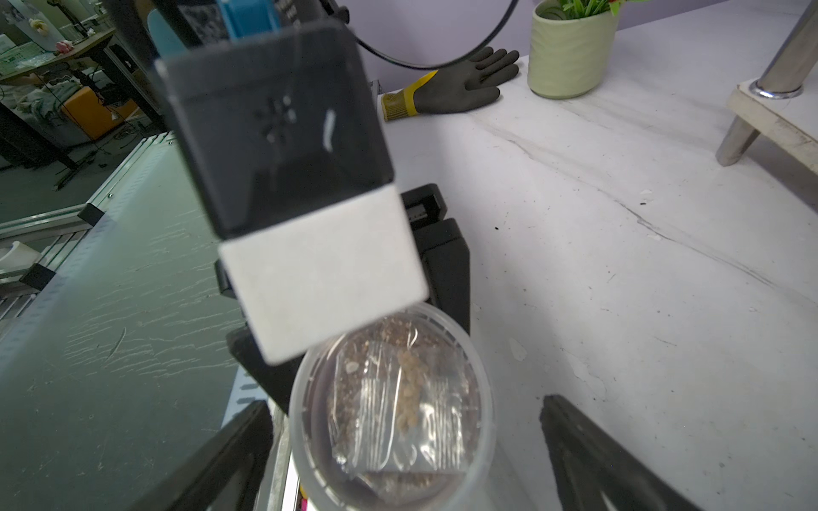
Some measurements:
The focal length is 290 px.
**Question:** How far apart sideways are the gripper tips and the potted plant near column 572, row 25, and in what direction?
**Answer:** Right 7.7 inches

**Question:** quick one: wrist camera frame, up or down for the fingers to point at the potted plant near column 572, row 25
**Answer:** Up

